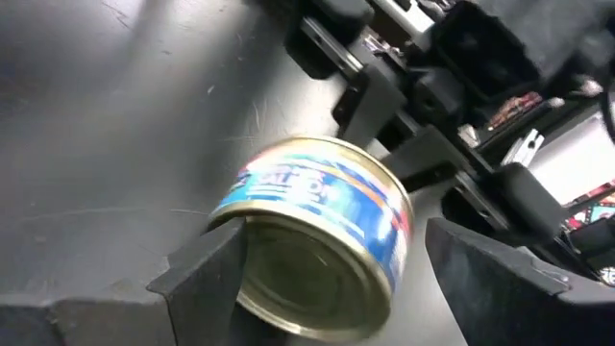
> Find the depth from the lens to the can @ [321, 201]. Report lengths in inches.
About 4 in
